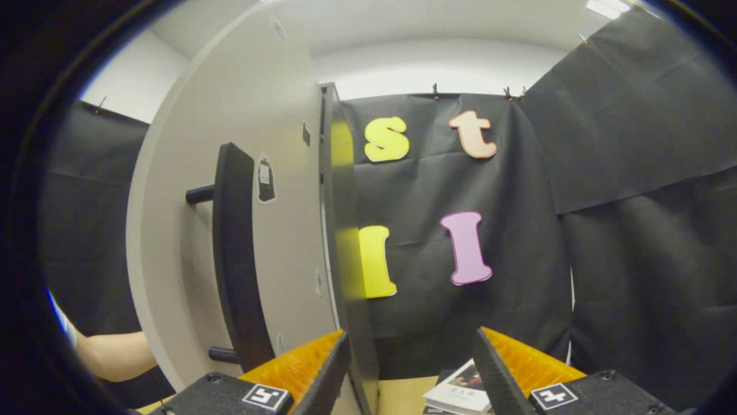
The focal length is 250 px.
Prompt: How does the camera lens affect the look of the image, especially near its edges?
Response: The wide-angle lens bends straight lines into curves, and the corners are dark.

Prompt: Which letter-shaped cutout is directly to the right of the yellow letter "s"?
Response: An orange letter "t" is directly to the right of the yellow "s".

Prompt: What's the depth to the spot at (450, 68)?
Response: Approximately 1020 mm

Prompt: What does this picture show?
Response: A wide-angle view over a gripper with orange-tipped fingers shows a light grey door with a black handle, in front of black cloth bearing colourful letter cutouts, with part of a person's arm at the left.

